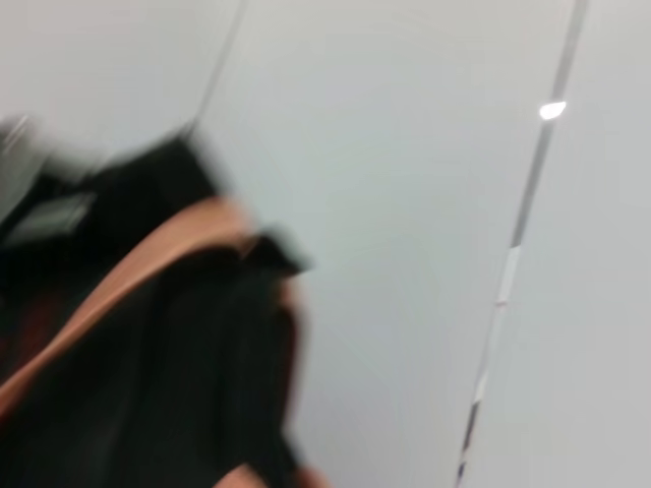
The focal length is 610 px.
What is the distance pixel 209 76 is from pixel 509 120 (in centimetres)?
35.4

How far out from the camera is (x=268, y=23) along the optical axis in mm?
729

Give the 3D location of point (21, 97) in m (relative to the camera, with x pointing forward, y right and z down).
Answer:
(0.802, -0.400, -0.192)

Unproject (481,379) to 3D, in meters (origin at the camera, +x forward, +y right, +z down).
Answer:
(0.522, 0.126, 0.113)

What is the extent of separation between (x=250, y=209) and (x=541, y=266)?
303 mm

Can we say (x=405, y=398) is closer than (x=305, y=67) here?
Yes

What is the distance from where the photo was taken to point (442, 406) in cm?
53.2

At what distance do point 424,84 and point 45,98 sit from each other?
1.598ft

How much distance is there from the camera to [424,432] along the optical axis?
1.739 ft

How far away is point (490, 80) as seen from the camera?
61.4 centimetres

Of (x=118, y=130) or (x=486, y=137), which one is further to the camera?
(x=118, y=130)

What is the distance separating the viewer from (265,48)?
2.362 feet

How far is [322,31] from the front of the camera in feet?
2.302

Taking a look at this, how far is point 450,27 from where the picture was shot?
648 mm

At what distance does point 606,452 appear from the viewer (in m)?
0.470

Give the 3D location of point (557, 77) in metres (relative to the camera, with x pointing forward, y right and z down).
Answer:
(0.589, 0.214, -0.159)

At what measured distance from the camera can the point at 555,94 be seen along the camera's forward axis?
1.918ft

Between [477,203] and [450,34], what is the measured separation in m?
0.193

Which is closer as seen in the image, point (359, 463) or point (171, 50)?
point (359, 463)

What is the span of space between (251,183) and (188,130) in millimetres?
114

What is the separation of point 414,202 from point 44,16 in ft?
1.907
